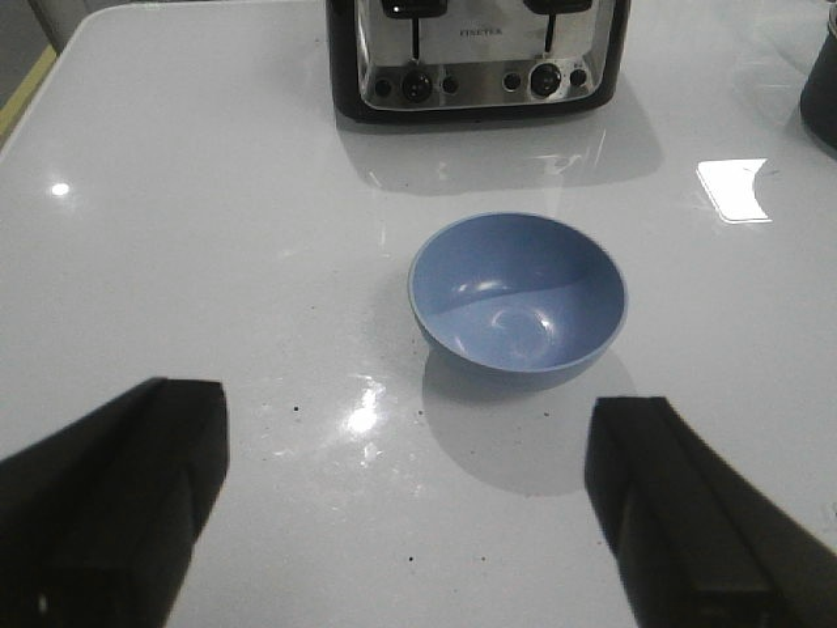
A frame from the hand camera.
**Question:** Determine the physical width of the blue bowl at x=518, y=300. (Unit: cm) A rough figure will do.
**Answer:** ~13 cm

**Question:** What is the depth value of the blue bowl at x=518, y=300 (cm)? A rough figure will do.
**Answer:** ~45 cm

